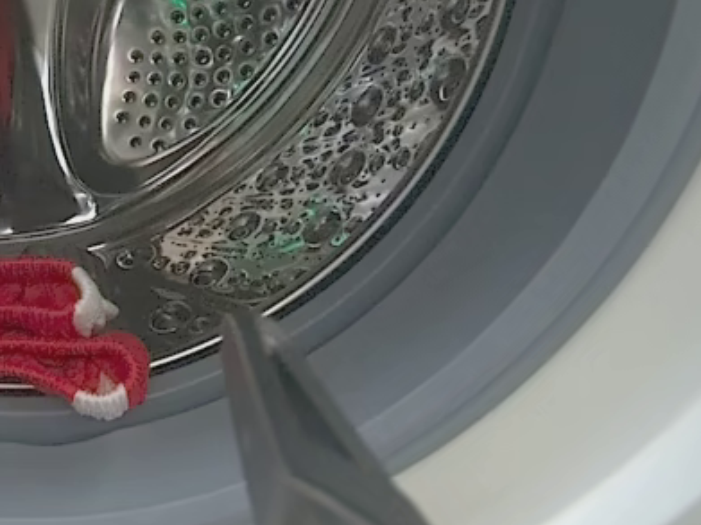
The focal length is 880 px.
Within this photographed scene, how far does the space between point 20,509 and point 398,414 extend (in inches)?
4.33

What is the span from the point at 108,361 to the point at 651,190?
163 mm

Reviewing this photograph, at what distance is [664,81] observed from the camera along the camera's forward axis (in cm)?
23.4

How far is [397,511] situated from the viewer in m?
0.08

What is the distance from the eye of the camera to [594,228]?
254 mm

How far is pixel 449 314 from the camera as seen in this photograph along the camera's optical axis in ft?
0.89

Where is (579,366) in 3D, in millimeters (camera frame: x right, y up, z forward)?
(60, -29, 285)

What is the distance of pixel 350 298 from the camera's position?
0.974 feet

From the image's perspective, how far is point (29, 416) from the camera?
0.28 meters

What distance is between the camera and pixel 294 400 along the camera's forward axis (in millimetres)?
89

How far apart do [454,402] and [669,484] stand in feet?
0.27

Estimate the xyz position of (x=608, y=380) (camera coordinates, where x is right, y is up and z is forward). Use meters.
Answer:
(0.069, -0.033, 0.293)

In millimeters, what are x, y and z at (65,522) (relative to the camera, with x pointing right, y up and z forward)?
(-79, -76, 249)

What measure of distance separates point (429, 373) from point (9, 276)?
0.13m

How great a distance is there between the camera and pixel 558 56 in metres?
0.25

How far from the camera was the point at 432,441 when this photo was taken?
277 millimetres

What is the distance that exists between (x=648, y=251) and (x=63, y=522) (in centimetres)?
17.4
